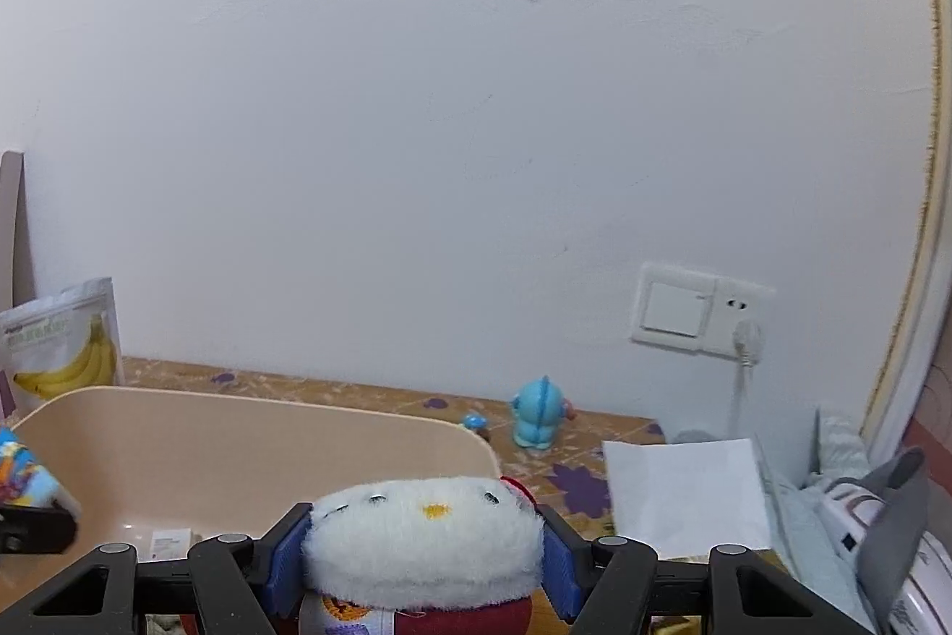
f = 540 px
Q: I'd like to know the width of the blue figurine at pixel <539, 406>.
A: 2.5 inches
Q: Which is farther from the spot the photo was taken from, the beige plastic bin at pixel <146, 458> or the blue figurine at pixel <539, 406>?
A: the blue figurine
